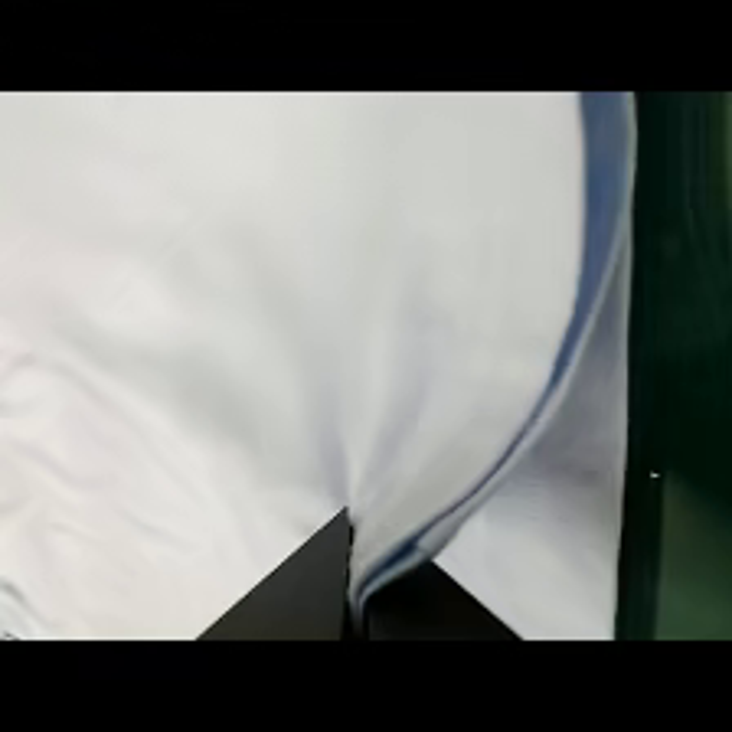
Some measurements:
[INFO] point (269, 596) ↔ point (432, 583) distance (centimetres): 3
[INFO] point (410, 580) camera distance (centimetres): 13
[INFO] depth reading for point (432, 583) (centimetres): 12
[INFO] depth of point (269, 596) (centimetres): 12
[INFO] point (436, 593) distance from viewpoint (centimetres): 12
